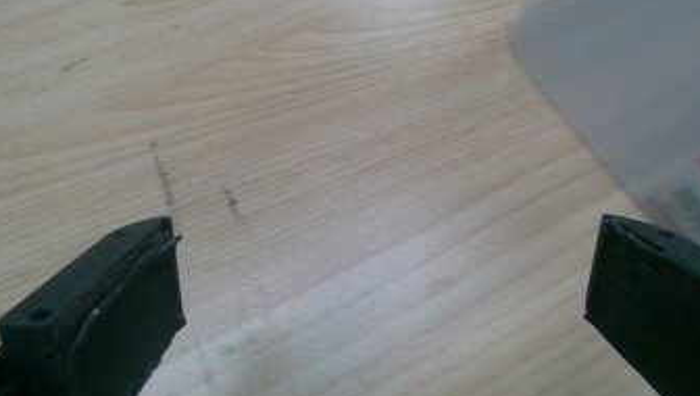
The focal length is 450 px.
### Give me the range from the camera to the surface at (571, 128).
about 7.3 inches

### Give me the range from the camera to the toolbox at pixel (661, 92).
about 5.8 inches

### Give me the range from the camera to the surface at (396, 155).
about 7.0 inches

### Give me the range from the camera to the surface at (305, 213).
about 6.5 inches

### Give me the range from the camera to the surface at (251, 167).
about 6.8 inches

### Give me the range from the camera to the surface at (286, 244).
about 6.3 inches

